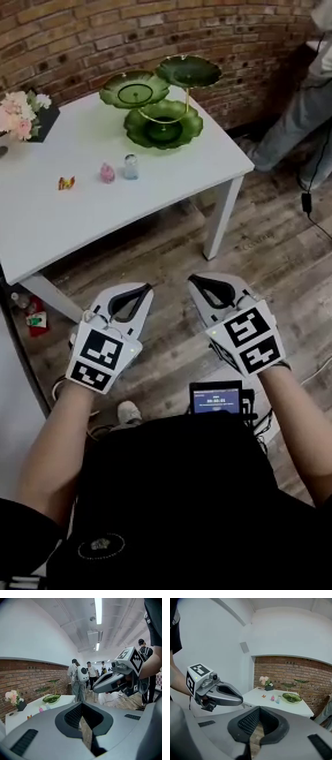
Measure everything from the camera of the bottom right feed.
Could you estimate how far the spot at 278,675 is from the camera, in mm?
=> 928 mm
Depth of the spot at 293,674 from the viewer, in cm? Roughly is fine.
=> 77 cm
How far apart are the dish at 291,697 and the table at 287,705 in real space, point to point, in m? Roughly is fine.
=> 0.18 m
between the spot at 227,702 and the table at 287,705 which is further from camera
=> the table at 287,705
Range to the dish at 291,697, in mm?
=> 482 mm
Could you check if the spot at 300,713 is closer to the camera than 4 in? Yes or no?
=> no
